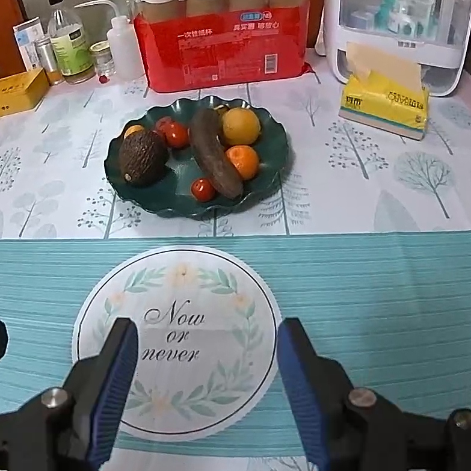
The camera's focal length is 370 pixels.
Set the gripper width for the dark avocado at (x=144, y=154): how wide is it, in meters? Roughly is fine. 0.06 meters, roughly.
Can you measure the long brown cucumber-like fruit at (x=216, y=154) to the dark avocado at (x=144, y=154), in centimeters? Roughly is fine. My estimate is 9 centimeters.
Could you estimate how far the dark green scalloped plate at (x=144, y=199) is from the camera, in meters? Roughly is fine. That's 0.43 meters.
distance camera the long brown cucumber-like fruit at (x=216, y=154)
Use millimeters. The depth is 408 millimeters.
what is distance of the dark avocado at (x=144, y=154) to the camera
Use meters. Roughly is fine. It's 0.43 meters away.
